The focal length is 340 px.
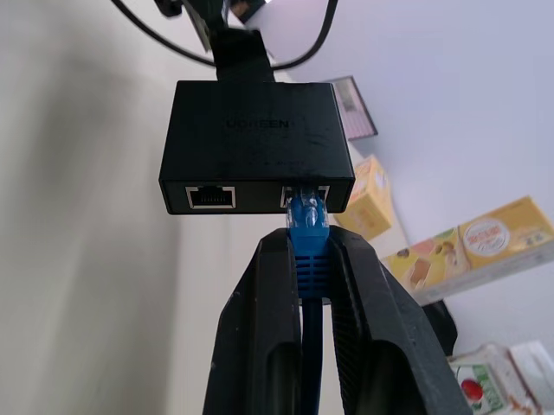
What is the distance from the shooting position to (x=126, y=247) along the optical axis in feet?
0.640

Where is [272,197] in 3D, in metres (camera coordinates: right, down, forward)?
(0.000, -0.003, 0.118)

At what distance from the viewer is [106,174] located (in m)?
0.210

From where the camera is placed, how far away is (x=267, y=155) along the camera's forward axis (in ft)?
0.381

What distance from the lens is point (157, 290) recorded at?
0.197 metres

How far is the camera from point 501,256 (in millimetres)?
360

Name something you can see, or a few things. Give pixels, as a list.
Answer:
- blue cable [306,252]

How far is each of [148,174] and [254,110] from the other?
0.136 metres

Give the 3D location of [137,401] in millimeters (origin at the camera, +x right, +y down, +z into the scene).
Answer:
(-61, 88, 153)

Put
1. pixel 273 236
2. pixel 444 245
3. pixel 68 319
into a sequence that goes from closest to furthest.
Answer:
pixel 273 236
pixel 68 319
pixel 444 245

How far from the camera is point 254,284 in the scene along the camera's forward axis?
7.4cm

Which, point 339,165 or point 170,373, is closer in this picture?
point 339,165

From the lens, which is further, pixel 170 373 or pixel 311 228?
pixel 170 373

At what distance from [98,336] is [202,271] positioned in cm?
8.6

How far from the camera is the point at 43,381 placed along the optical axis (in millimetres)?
131

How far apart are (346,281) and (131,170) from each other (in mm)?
196

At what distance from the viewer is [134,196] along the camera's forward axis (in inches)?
8.59

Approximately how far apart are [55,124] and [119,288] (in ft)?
0.346
